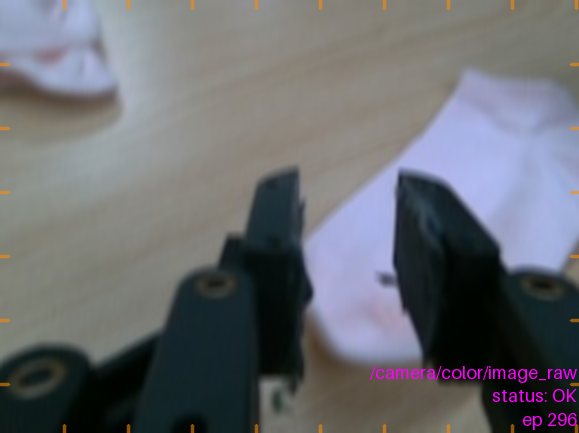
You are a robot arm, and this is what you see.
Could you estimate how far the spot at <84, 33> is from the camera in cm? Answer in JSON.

{"value_cm": 20.3}

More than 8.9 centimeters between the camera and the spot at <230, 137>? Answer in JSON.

{"value": true}

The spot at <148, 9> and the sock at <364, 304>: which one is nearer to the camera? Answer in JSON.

{"value": "sock at <364, 304>"}

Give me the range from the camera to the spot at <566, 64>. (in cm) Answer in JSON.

{"value_cm": 27.5}

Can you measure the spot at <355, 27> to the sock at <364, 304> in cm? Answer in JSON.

{"value_cm": 18.1}

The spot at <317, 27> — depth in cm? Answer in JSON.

{"value_cm": 26.1}

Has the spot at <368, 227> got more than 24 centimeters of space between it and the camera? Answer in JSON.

{"value": false}

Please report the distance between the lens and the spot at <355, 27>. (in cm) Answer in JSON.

{"value_cm": 26.7}

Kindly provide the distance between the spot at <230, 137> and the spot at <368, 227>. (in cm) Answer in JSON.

{"value_cm": 6.8}

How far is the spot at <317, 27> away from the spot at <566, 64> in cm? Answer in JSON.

{"value_cm": 15.0}

